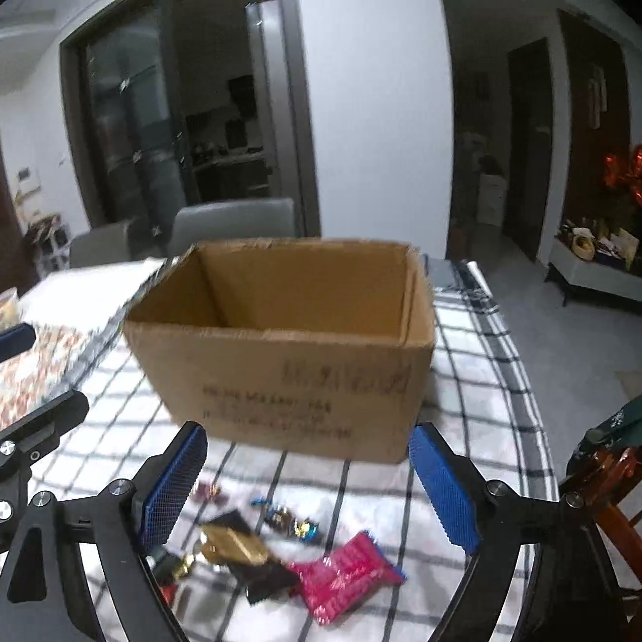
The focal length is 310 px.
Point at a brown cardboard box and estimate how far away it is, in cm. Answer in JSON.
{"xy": [302, 346], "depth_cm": 17.6}
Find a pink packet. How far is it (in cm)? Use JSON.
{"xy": [341, 578], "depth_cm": 16.3}
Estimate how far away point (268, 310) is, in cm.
35.2
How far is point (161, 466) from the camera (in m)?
0.082
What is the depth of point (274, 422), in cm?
24.3
